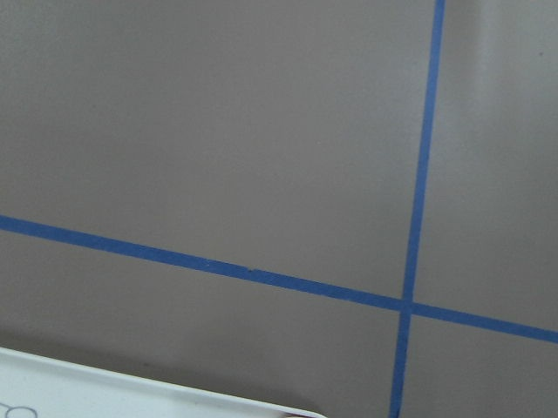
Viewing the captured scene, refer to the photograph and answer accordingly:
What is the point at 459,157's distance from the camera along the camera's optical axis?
37.4cm

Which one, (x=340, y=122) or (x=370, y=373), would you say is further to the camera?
(x=340, y=122)

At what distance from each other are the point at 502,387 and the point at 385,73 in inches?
11.53

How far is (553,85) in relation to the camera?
1.351ft

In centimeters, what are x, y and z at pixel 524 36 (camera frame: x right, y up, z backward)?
(25.3, 18.1, -41.6)

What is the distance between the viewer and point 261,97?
1.132 feet

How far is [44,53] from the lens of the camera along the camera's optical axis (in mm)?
315

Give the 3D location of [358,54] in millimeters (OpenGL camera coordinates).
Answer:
(73, 144, -372)

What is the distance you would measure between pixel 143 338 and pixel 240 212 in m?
0.116

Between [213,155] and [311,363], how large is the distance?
0.594 feet

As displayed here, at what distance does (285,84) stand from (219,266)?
167mm

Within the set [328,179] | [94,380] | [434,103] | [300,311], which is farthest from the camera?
[434,103]

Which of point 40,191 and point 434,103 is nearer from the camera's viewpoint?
point 40,191

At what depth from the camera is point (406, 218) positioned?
0.352 metres

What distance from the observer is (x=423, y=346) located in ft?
1.093

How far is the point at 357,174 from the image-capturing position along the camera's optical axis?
0.350m

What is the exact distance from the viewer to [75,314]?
0.286m

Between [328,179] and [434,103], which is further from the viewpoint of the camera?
[434,103]

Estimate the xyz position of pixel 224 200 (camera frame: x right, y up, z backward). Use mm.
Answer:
(-44, 8, -322)

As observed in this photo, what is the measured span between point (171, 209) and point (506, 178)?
11.99 inches

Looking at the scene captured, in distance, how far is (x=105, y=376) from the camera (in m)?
0.279

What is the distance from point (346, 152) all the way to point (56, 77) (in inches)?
9.47

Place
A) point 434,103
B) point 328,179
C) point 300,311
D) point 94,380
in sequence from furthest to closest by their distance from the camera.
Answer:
point 434,103 → point 328,179 → point 300,311 → point 94,380
